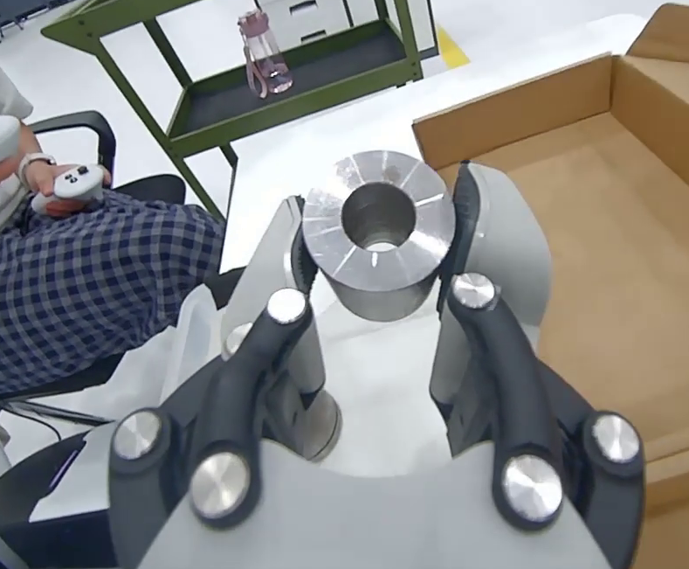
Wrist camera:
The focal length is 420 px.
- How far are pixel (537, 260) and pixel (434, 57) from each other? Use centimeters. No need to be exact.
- ~207 cm.
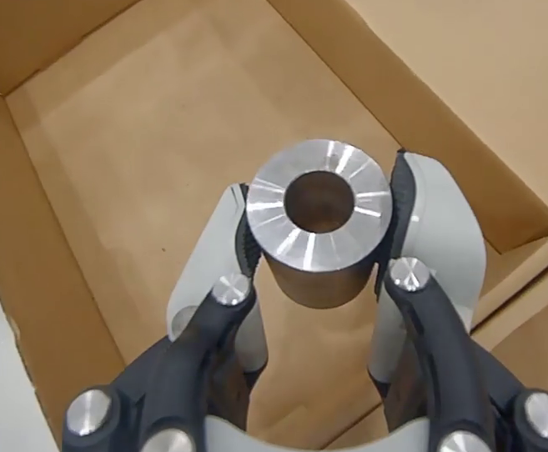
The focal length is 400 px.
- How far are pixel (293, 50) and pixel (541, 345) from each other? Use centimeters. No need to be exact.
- ~23 cm.
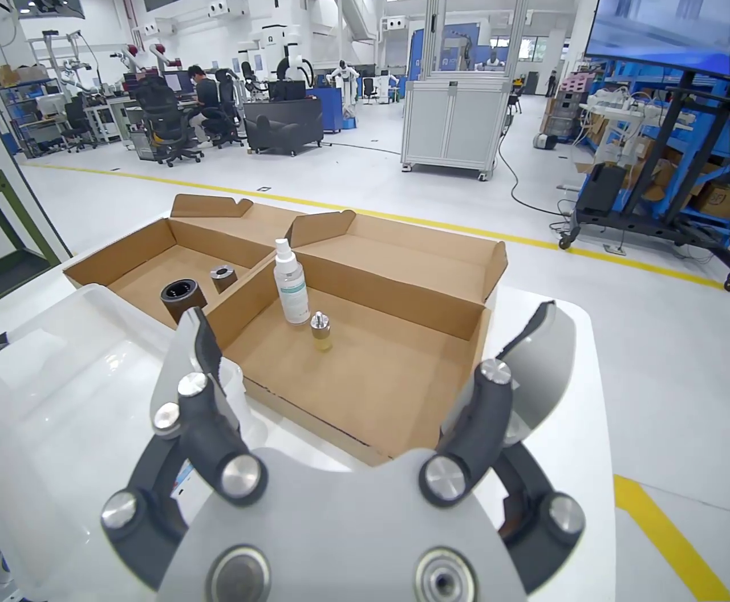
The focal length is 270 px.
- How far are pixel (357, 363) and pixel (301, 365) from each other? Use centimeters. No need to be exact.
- ~8 cm.
